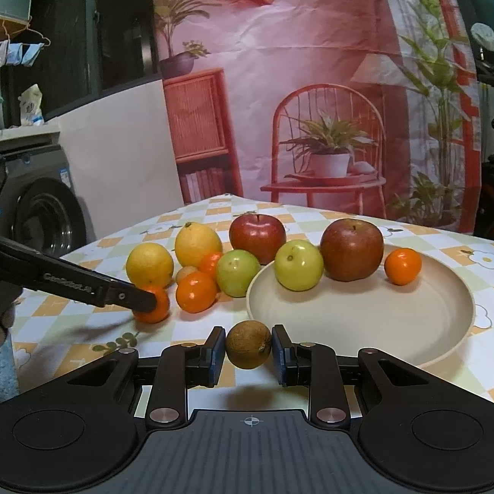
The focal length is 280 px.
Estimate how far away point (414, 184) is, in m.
0.923
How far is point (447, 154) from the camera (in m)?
0.855
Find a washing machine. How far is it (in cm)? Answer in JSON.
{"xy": [38, 213], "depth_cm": 102.0}
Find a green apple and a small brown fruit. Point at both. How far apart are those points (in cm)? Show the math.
Green apple: pixel (298, 261), depth: about 25.2 cm
Small brown fruit: pixel (249, 338), depth: about 13.6 cm
Difference in the image plane: about 5.9 cm
Depth difference = 25.2 - 13.6 = 11.6 cm
Straight-line distance = sqrt(difference in the image plane^2 + depth difference^2) = sqrt(5.9^2 + 11.6^2) = 13.0 cm
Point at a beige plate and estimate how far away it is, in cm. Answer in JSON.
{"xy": [420, 321], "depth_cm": 20.0}
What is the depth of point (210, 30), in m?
0.692
